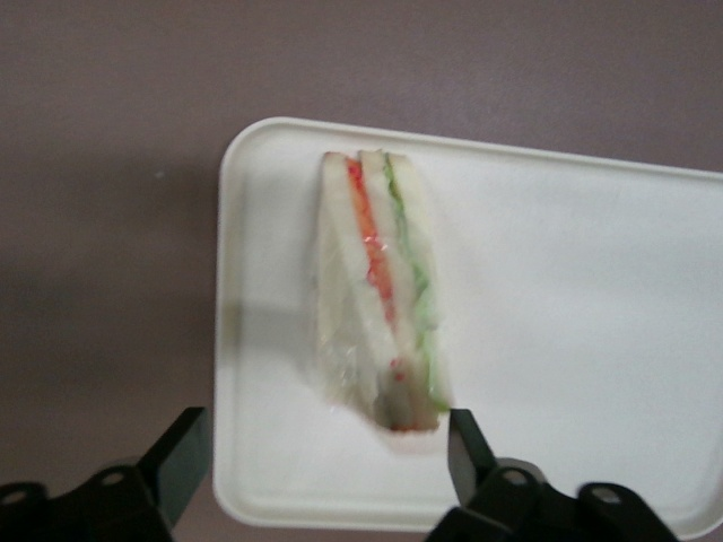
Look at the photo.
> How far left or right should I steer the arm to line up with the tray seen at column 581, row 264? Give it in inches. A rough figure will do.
Right by 6 inches
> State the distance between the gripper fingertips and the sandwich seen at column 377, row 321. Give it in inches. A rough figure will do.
2 inches
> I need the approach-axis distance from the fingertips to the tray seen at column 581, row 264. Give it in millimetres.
123 millimetres
